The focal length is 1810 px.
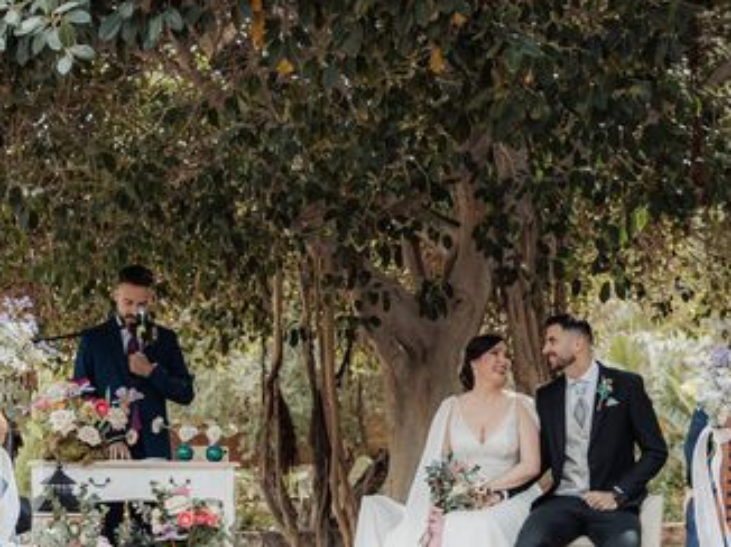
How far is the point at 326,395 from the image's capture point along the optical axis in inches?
516

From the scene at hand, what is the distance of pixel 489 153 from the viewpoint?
10.7 m

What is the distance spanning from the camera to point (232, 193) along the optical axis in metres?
11.6

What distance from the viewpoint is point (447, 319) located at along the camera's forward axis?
1148 centimetres

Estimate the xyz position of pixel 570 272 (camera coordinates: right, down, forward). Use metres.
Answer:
(1.43, -0.01, 12.68)

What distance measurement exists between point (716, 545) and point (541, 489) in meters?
3.51

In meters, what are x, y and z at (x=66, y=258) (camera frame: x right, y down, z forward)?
(-1.96, -0.10, 11.84)

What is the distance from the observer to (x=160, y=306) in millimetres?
13991

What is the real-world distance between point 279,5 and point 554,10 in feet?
5.11

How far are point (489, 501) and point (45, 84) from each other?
2.99 m

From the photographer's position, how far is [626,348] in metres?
19.1

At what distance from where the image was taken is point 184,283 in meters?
13.0

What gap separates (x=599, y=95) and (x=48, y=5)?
2.86m

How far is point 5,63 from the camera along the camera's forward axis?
326 inches

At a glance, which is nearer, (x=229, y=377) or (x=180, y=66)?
(x=180, y=66)

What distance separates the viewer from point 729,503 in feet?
19.9

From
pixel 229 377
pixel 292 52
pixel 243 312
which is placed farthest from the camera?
pixel 229 377

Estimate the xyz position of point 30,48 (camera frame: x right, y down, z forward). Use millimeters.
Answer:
(-1443, -970, 7748)

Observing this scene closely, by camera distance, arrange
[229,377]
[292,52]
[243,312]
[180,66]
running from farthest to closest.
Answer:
[229,377] → [243,312] → [180,66] → [292,52]

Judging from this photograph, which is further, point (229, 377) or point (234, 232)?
point (229, 377)

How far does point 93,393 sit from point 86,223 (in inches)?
80.7

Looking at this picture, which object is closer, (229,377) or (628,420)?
(628,420)

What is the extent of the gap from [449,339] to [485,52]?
10.8 feet
